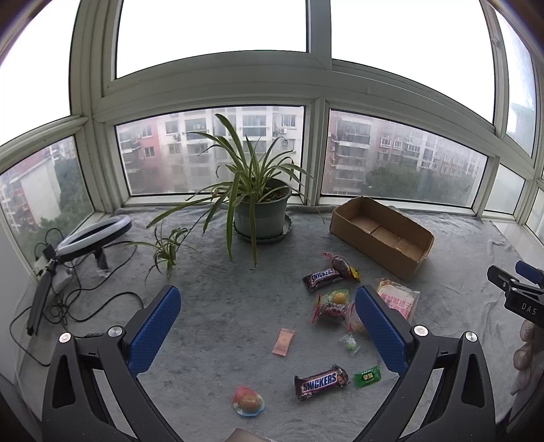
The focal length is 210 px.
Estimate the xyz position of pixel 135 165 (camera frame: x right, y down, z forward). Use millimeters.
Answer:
(-472, -215, 615)

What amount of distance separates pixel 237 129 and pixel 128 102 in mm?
353

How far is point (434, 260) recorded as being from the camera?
43.5 cm

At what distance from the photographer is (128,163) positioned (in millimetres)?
609

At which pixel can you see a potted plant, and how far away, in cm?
(262,204), 43.3 cm

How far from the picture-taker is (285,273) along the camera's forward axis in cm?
42.4

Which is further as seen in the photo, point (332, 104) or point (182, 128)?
point (182, 128)

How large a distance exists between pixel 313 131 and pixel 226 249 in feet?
1.256

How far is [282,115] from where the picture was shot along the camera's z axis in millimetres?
532

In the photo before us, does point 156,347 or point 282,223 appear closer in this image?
point 156,347

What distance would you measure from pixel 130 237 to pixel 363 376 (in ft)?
2.096

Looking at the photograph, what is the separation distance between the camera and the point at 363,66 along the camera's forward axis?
416mm

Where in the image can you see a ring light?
(95, 238)

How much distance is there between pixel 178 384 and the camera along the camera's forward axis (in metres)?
0.223

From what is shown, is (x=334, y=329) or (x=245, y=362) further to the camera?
(x=334, y=329)

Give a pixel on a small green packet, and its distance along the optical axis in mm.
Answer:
[367,376], 229 mm

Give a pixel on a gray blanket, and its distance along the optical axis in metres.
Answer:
(218, 306), 0.354 metres

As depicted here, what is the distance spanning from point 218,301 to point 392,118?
0.667 m

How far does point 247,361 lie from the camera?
269mm

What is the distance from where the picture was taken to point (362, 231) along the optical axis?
44.3 cm

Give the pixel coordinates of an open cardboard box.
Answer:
[381,235]

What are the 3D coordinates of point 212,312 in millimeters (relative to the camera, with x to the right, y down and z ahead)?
(-99, 154, 342)

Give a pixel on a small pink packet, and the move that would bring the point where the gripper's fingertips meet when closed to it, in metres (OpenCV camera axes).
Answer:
(284, 342), offset (0.026, 0.150, 0.165)
